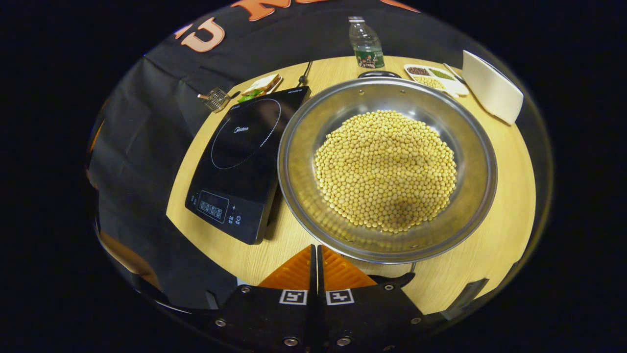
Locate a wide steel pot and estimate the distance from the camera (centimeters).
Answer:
[300, 147], 21.4 centimeters

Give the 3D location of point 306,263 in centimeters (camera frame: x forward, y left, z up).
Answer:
(10.2, 0.6, -7.0)

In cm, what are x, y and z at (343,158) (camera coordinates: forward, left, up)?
(21.8, -4.1, 3.6)

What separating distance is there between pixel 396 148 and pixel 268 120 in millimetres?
228

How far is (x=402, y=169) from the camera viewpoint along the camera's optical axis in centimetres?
18.4

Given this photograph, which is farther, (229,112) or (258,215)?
(229,112)

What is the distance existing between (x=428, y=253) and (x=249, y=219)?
0.224 m

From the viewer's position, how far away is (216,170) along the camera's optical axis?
0.898ft

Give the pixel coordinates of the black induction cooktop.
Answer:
[245,157]

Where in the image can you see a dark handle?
(378,74)

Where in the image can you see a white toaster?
[492, 88]

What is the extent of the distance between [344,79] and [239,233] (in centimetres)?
44.9

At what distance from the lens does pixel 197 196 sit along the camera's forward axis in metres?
0.273

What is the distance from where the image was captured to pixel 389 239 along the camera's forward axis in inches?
6.00

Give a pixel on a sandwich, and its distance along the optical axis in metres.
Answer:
(259, 86), 0.380 metres

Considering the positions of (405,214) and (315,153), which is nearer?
(405,214)

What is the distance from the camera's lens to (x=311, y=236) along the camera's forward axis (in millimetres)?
214

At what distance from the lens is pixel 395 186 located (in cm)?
18.1

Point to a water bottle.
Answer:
[366, 49]

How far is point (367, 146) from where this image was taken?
211mm

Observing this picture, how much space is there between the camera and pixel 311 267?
0.096 meters

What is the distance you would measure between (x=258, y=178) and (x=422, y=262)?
0.910 ft

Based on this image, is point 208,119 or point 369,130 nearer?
point 369,130
